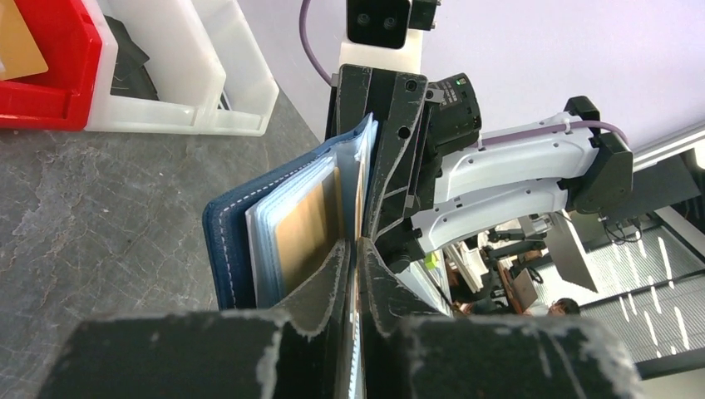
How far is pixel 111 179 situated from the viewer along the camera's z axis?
0.298 m

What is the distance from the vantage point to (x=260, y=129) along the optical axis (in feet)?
1.569

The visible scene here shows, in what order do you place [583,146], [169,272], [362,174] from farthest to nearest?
[583,146]
[169,272]
[362,174]

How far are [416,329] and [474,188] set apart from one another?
0.397 metres

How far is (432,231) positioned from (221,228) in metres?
0.405

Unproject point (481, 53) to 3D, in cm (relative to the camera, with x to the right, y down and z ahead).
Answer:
(22.7, -27.1, 65.8)

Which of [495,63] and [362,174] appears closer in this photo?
[362,174]

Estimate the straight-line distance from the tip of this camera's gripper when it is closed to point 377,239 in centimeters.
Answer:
34.5

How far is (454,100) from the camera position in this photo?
315 millimetres

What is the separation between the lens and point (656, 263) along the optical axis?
4.368m

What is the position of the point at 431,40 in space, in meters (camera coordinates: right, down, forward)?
(0.132, -0.292, 0.652)

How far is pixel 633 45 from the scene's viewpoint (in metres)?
0.632

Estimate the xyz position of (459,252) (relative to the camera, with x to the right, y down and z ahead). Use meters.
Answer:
(0.396, 0.203, 1.410)

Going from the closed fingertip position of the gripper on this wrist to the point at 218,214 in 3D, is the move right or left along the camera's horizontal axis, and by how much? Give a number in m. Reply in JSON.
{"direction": "left", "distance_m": 0.035}

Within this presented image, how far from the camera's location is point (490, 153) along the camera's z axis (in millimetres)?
383

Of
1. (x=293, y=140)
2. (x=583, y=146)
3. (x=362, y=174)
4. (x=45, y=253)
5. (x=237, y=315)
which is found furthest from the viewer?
(x=293, y=140)

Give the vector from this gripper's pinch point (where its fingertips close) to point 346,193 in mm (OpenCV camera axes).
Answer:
(-3, -22, 0)

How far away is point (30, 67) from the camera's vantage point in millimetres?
243

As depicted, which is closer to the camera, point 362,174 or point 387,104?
point 362,174

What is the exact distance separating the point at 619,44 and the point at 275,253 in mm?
779

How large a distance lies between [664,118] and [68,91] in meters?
0.925

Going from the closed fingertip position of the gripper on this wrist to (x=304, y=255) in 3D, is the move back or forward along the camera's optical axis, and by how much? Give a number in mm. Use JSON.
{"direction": "back", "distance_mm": 28}

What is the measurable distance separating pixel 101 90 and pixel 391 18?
0.215 meters

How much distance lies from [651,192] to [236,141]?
905mm

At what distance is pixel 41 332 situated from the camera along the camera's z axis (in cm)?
21.5

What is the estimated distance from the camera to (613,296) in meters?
4.312

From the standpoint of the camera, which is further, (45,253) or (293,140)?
(293,140)
